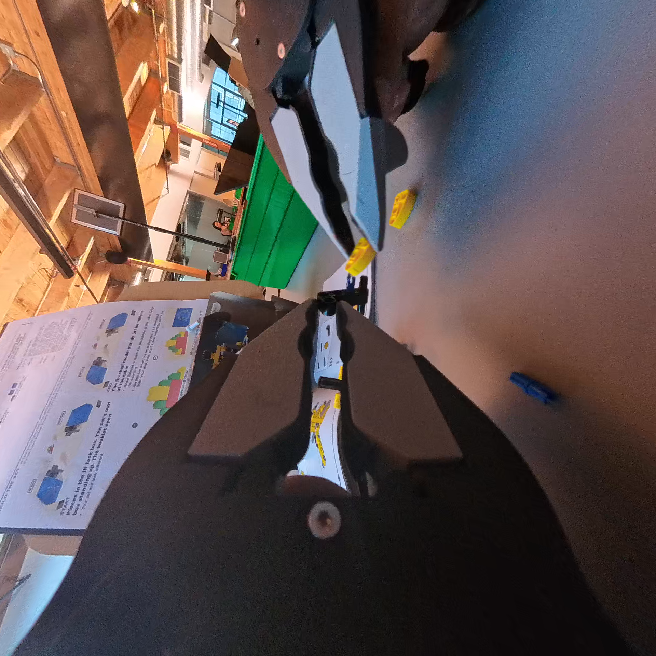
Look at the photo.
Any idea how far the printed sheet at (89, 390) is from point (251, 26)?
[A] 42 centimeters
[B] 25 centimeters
[A] 42 centimeters
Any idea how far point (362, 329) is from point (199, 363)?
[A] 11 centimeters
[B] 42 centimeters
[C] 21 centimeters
[C] 21 centimeters
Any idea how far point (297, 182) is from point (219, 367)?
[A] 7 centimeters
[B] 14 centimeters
[B] 14 centimeters
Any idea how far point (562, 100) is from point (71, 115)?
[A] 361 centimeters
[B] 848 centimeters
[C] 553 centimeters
[C] 553 centimeters
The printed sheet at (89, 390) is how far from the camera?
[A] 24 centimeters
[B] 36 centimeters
[B] 36 centimeters
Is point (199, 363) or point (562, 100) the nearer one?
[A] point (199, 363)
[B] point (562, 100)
[B] point (562, 100)
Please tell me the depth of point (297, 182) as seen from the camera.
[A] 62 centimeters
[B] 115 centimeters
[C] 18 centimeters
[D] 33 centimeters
[C] 18 centimeters
